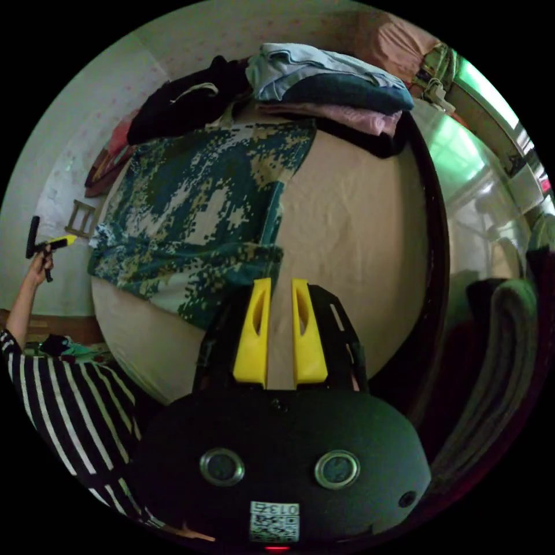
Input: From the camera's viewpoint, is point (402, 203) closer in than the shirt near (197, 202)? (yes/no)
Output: yes
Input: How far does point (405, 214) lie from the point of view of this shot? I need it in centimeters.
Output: It's roughly 18.1 centimeters from the lens.
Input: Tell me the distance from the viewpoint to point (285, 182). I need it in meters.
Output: It's roughly 0.215 meters from the lens.
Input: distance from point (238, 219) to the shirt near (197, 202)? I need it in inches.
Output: 4.0 inches or so.
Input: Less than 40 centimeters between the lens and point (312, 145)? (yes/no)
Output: yes
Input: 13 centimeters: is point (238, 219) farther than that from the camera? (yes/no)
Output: yes
